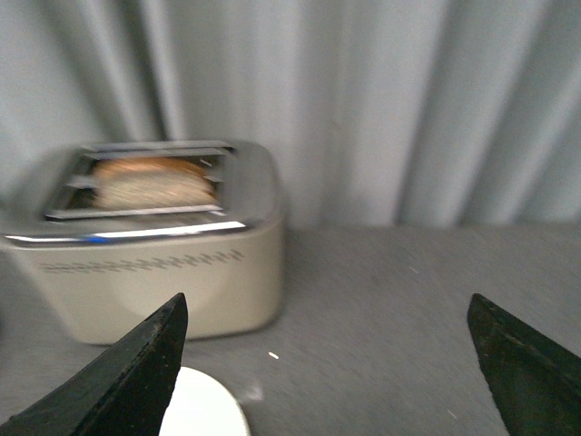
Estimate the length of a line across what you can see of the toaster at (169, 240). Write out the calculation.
Actual size ≈ 23.0 cm
Edge pixels: (9, 248), (282, 236)
Size in pixels = √((282 - 9)² + (248 - 236)²) = 273 px
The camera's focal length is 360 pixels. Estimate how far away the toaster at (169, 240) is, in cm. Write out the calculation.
Distance = focal length · actual size / size in pixels = 360 · 23.0 / 273 = 30.3 cm
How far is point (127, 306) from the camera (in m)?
0.35
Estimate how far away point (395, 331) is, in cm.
44.0
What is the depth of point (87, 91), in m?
0.42
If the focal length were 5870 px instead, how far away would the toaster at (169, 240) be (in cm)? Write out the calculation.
Distance = focal length · actual size / size in pixels = 5870 · 23.0 / 273 = 494.5 cm
